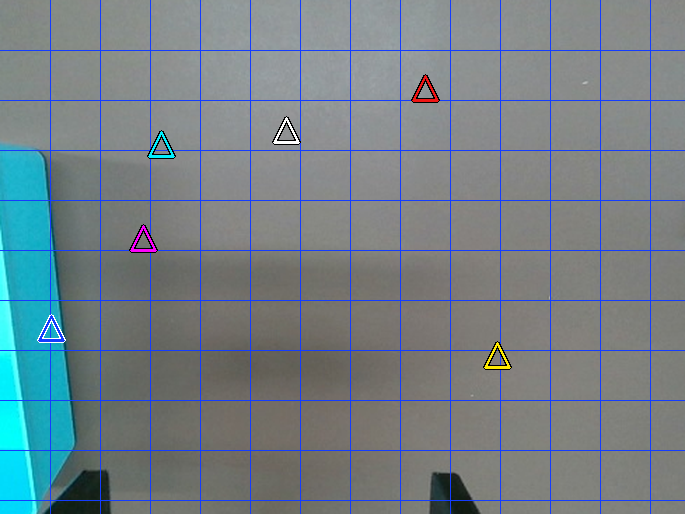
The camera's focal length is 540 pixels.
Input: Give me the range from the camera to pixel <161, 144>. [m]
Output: 0.477m
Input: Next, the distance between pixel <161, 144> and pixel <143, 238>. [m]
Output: 0.088m
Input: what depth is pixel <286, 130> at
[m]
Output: 0.481m
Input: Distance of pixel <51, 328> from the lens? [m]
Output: 0.480m
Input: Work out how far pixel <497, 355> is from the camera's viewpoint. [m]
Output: 0.539m
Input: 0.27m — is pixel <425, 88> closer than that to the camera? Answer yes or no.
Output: no
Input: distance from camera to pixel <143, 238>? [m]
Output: 0.494m
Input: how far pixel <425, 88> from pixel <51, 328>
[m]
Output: 0.399m
